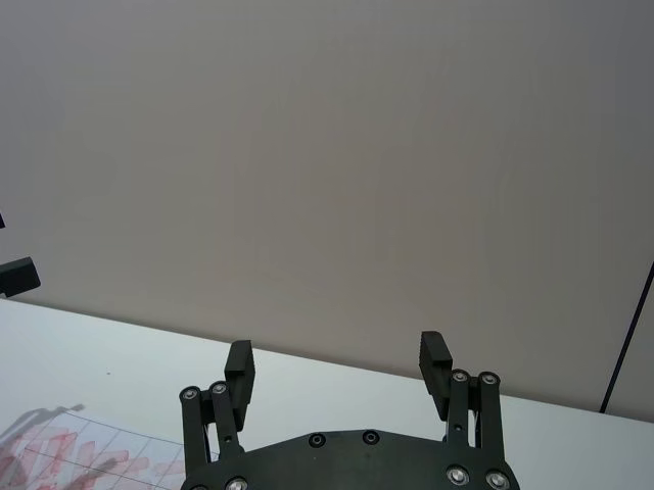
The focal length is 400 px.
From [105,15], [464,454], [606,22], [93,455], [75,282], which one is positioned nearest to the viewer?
[464,454]

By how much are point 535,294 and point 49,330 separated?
53.2 cm

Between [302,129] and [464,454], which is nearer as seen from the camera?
[464,454]

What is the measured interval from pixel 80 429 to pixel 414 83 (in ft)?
1.38

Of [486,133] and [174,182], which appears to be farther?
[174,182]

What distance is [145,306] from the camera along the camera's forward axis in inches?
20.45

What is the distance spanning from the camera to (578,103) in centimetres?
29.3

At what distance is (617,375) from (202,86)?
0.47 m

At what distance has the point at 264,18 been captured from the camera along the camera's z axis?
1.123 ft

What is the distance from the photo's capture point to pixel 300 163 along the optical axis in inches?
15.06

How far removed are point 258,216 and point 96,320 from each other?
0.26m

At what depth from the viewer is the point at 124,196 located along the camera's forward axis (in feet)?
1.53

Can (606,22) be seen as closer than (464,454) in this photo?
No

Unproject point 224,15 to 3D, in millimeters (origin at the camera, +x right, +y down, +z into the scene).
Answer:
(-91, -202, 352)

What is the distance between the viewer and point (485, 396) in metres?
0.14

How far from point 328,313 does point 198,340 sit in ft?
0.53

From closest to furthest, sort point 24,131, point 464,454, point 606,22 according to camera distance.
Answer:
point 464,454 < point 606,22 < point 24,131

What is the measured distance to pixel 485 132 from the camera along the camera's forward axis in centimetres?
32.1

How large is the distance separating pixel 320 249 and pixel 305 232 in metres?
0.02

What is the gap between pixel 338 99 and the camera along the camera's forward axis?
1.142ft

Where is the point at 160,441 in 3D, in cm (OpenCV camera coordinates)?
(-14.7, 17.4, 35.3)

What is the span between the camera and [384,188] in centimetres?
36.5

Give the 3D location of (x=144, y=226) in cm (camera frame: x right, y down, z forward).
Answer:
(-21.8, -2.3, 47.6)
